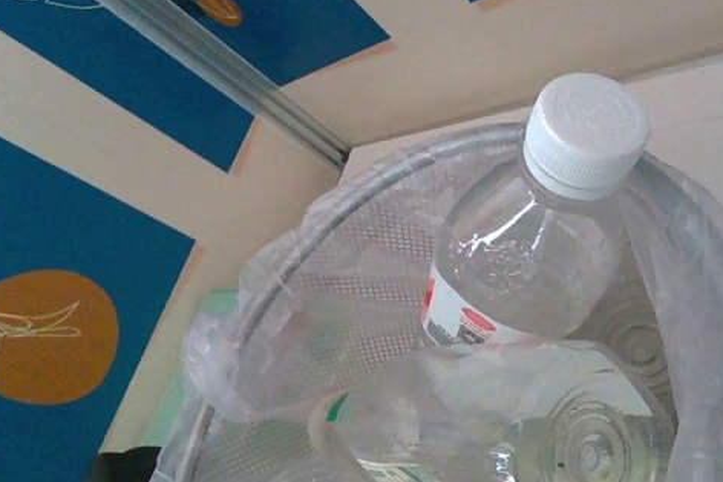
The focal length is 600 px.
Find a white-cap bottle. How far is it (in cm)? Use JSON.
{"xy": [530, 244], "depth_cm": 18.4}
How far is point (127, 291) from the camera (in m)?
0.768
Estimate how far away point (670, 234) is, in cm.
15.8
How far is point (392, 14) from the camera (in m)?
0.660
